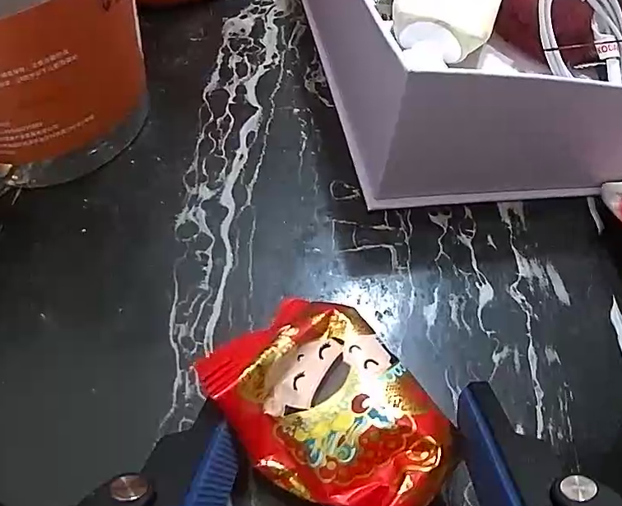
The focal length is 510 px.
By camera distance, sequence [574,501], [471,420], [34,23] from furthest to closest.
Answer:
[34,23] > [471,420] > [574,501]

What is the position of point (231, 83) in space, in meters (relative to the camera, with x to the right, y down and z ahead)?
(-0.037, -0.077, 0.218)

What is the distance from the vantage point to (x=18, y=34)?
126 millimetres

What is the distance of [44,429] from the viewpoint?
4.90 inches

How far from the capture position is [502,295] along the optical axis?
161mm

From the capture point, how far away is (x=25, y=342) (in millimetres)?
139

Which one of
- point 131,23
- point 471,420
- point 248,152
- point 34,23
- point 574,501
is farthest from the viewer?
point 248,152

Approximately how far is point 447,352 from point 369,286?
0.108 feet

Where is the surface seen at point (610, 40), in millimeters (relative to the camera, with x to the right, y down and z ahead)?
(151, -110, 209)

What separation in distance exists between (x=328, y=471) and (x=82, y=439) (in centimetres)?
7.2

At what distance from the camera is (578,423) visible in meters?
0.14

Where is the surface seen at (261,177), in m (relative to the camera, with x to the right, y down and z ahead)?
(-0.019, -0.028, 0.185)

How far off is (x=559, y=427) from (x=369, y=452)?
0.236 ft

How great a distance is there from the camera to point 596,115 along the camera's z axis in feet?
0.51

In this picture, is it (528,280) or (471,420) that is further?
(528,280)

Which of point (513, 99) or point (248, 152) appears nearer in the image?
point (513, 99)

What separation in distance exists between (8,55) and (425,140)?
0.14 meters

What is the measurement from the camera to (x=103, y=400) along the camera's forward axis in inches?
5.19

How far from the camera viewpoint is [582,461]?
12.7 centimetres

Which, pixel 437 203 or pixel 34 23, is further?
pixel 437 203

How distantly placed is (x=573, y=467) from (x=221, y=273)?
0.12 meters

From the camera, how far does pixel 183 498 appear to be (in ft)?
0.25

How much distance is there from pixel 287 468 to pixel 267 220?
92 millimetres
